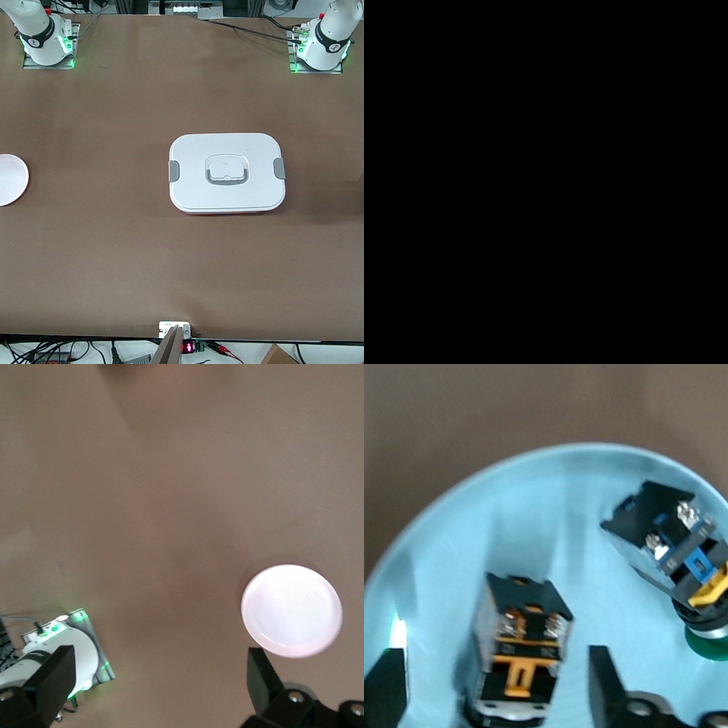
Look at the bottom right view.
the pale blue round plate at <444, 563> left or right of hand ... Left.
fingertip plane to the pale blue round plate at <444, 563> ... 0.01 m.
